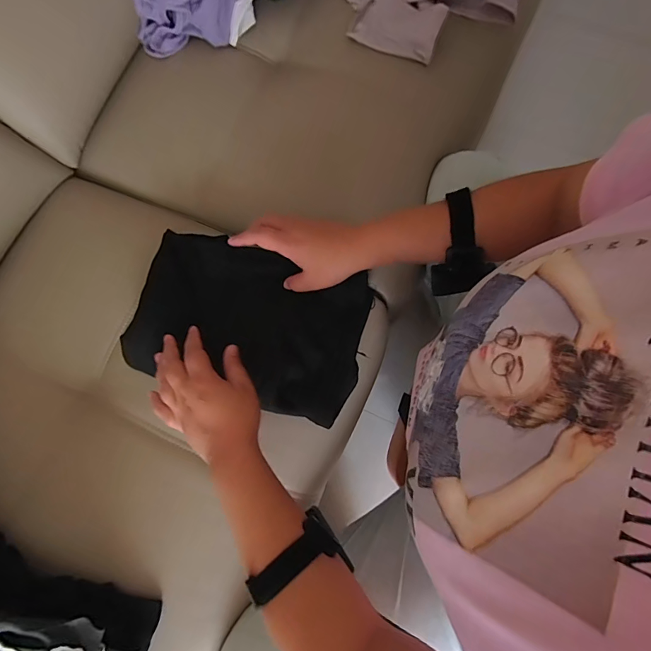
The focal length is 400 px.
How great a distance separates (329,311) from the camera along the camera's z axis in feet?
1.599

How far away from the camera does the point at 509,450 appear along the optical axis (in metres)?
0.207

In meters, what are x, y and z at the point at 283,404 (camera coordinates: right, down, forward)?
(-0.049, 0.093, 0.467)

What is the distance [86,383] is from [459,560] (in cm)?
49.3

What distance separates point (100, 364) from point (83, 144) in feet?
1.125

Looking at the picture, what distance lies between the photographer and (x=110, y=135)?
2.031 feet

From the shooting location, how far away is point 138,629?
0.406 meters

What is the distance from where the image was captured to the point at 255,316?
47.7 cm

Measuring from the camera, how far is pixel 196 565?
1.449 feet

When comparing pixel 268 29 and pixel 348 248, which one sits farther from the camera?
pixel 268 29

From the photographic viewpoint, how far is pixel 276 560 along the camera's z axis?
314mm

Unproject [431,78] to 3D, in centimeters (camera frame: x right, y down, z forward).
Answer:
(15.3, -35.7, 57.7)

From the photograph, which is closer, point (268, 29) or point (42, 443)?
point (42, 443)

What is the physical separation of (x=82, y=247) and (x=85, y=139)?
0.174 metres

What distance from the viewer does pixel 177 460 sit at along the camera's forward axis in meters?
0.478

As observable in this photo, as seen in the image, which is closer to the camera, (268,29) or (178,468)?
(178,468)

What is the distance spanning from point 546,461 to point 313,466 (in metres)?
0.340

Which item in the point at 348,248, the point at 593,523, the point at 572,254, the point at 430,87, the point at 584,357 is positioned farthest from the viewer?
the point at 430,87

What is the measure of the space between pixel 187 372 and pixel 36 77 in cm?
50.1

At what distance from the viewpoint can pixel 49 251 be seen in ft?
1.912

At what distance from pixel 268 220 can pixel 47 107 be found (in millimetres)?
399

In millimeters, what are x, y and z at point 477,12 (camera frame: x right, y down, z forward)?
(225, -461, 589)

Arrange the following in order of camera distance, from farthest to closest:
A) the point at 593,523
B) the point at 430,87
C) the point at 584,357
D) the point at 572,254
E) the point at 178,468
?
the point at 430,87
the point at 178,468
the point at 572,254
the point at 584,357
the point at 593,523
